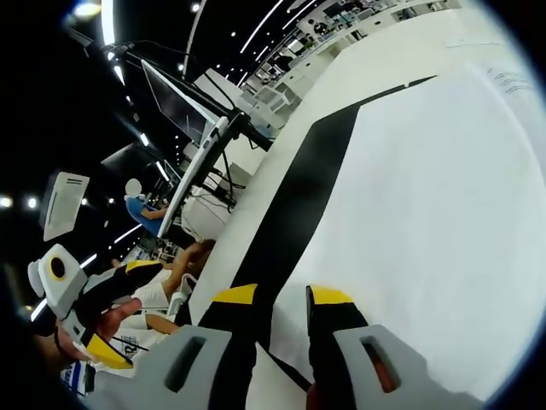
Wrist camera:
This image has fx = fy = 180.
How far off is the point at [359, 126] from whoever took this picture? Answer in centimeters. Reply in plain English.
Relative to the camera, the point at [359, 126] sits at a depth of 18.4 centimetres.

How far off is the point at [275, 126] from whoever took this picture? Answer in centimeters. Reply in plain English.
Relative to the camera, the point at [275, 126] sits at a depth of 327.4 centimetres.

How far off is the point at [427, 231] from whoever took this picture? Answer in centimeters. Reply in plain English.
Relative to the camera, the point at [427, 231] sits at a depth of 7.5 centimetres.

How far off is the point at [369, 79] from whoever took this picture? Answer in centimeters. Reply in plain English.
Relative to the camera, the point at [369, 79] sits at a depth of 22.8 centimetres.

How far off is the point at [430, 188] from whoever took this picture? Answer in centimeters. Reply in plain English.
Relative to the camera, the point at [430, 188] sits at a depth of 8.4 centimetres.

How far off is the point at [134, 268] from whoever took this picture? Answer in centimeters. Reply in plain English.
Relative to the camera, the point at [134, 268] sits at a depth of 13.4 centimetres.

